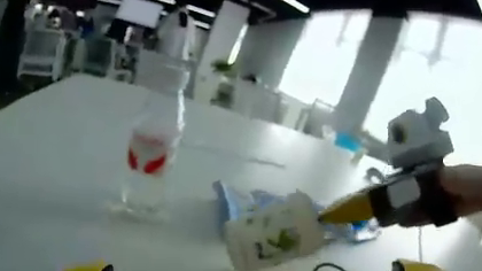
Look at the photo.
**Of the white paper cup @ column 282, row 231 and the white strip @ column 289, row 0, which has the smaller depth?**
white paper cup

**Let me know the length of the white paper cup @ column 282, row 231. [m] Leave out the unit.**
0.09

